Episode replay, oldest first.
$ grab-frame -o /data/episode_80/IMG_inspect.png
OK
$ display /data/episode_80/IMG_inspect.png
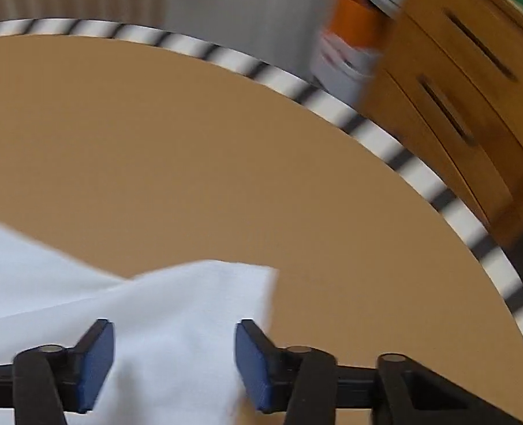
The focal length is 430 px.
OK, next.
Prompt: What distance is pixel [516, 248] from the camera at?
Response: From the lens, pixel [516, 248] is about 25.2 inches away.

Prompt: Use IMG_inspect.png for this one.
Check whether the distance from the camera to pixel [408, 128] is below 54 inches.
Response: yes

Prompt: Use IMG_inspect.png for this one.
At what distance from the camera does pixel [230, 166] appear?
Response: Seen from the camera, pixel [230, 166] lies at a depth of 10.6 inches.

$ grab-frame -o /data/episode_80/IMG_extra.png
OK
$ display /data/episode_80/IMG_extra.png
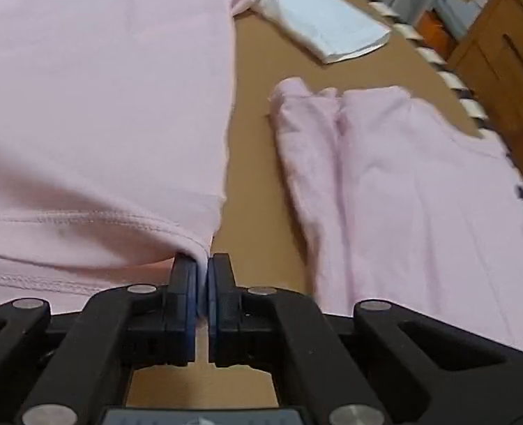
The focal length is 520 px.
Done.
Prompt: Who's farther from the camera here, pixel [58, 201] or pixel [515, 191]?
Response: Between pixel [58, 201] and pixel [515, 191], the object deeper in the scene is pixel [515, 191].

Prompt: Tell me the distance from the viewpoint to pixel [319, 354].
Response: In this image, the depth of pixel [319, 354] is roughly 3.1 inches.

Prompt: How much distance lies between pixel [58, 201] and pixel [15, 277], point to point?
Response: Straight-line distance, pixel [58, 201] to pixel [15, 277]: 1.1 inches.

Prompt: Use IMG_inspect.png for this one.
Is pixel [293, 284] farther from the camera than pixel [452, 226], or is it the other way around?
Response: Out of pixel [293, 284] and pixel [452, 226], the one further from the camera is pixel [452, 226].

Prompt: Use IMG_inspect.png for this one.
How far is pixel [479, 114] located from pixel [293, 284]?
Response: The straight-line distance between pixel [479, 114] and pixel [293, 284] is 22.4 inches.

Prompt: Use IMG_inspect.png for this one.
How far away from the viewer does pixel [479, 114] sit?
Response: Pixel [479, 114] is at a depth of 24.9 inches.

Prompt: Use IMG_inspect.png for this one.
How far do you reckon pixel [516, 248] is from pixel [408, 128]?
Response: Taking depth into account, pixel [516, 248] and pixel [408, 128] are 12.3 inches apart.

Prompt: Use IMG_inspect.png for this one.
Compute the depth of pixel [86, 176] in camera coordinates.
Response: Pixel [86, 176] lies at roughly 9.5 inches from the camera.

